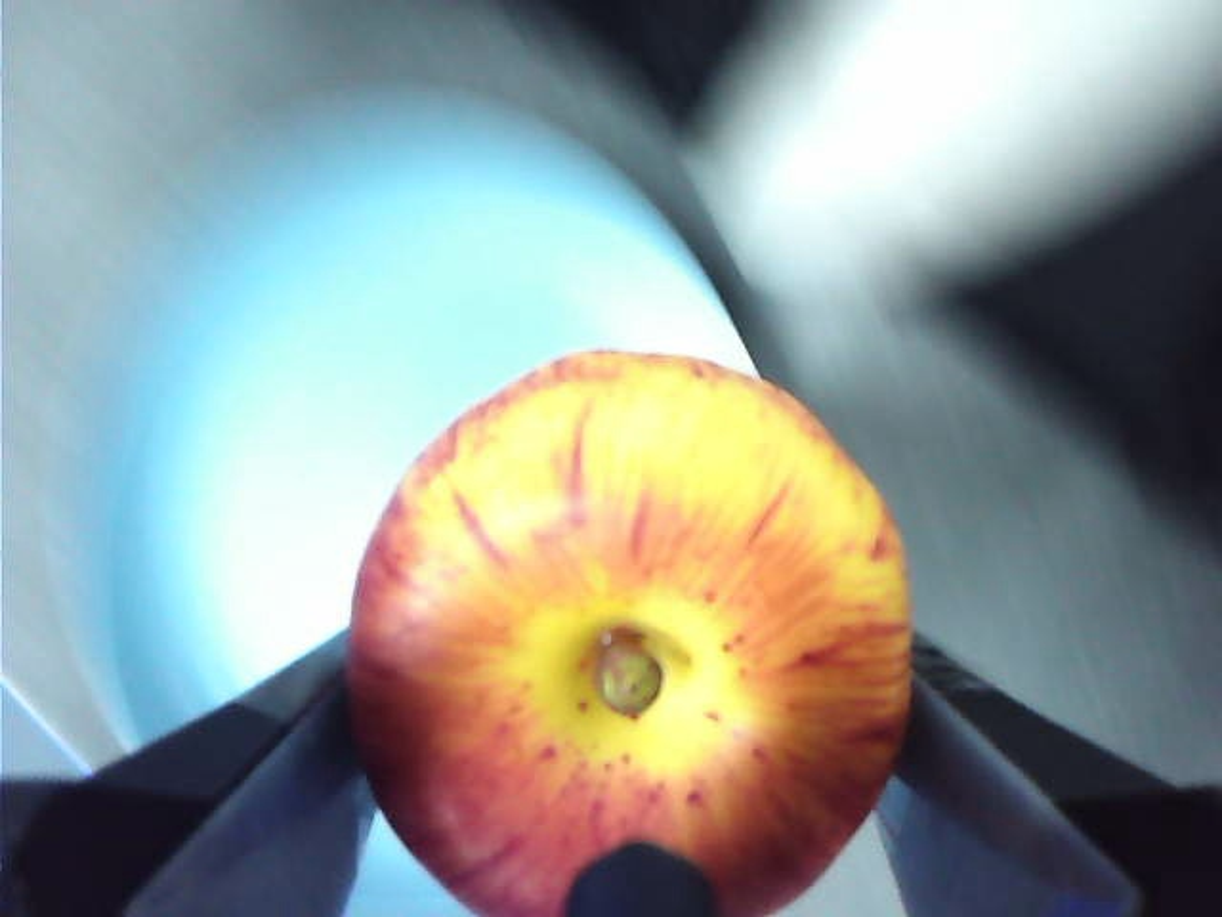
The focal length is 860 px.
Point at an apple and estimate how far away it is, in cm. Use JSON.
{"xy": [634, 629], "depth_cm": 8.6}
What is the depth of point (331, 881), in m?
0.088
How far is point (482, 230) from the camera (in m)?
0.249
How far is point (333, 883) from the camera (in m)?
0.088
